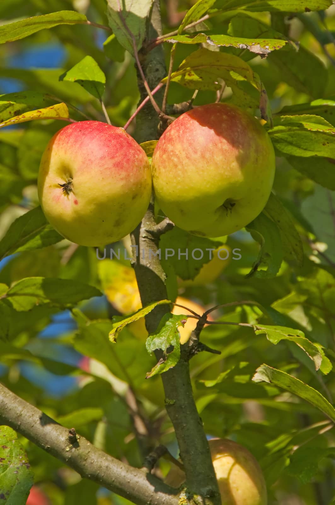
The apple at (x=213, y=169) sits 42 cm from the camera.
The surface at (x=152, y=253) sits 50 cm from the camera.
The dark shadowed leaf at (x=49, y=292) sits 53 cm from the camera.
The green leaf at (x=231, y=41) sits 42 cm from the camera.
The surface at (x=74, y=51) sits 71 cm from the camera.
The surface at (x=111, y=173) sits 43 cm from the camera.
